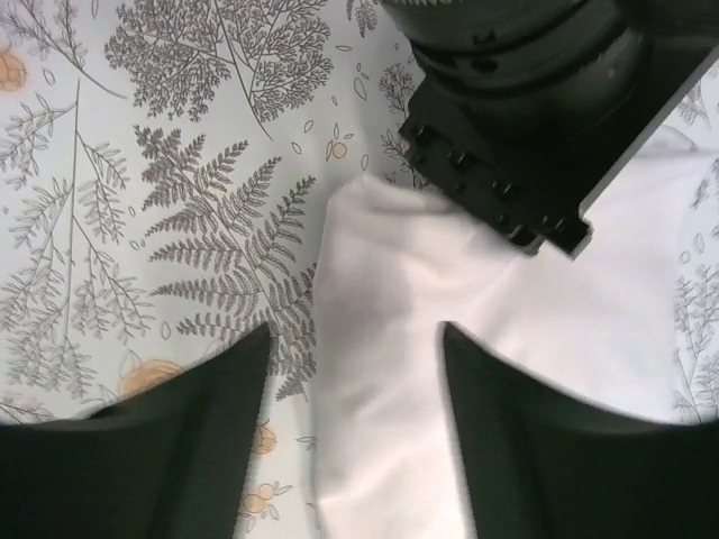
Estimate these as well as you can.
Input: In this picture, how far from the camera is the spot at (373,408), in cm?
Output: 24.4 centimetres
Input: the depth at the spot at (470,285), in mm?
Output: 232 millimetres
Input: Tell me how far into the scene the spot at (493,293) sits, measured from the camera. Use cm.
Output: 24.0 centimetres
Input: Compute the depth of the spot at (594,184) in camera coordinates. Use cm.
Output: 12.9 centimetres
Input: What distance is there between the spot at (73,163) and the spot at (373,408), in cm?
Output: 19.7 centimetres
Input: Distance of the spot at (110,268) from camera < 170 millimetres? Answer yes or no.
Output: no
